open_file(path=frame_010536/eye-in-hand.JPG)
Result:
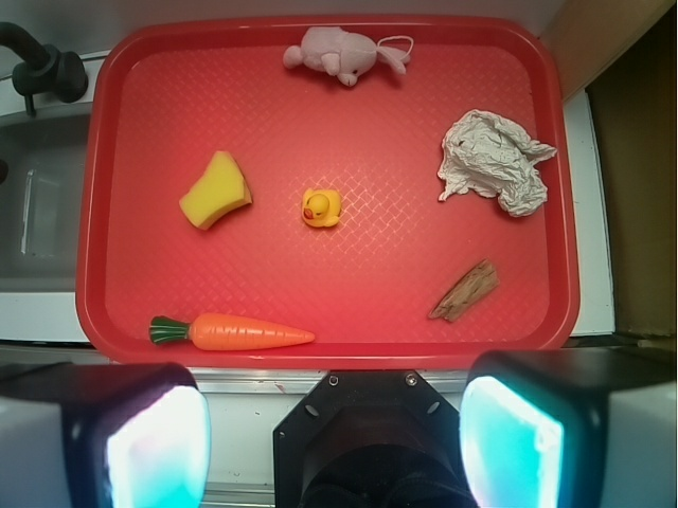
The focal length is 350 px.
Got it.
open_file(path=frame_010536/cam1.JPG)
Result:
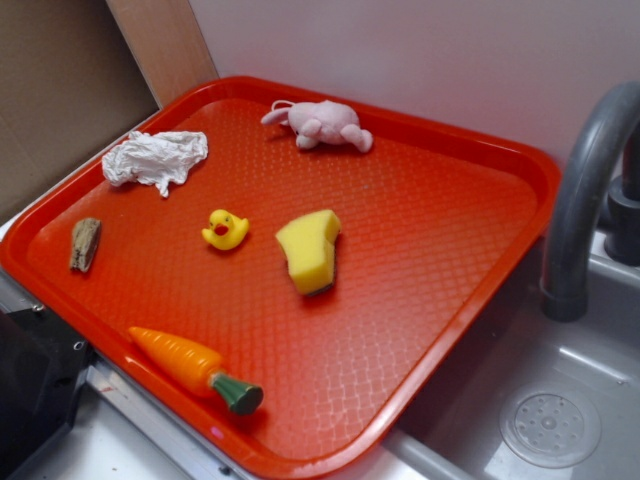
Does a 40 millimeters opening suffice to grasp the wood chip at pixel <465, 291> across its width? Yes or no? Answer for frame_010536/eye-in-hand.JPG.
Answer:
yes
